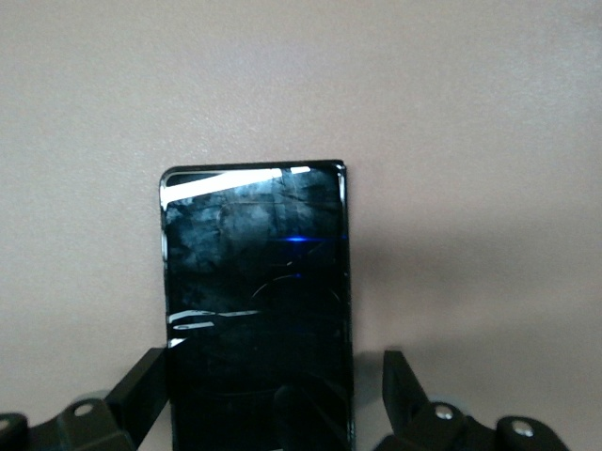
### Does the long black phone near (x=255, y=283) lie closer than 30 millimeters to the tips of the claw? True or false?
False

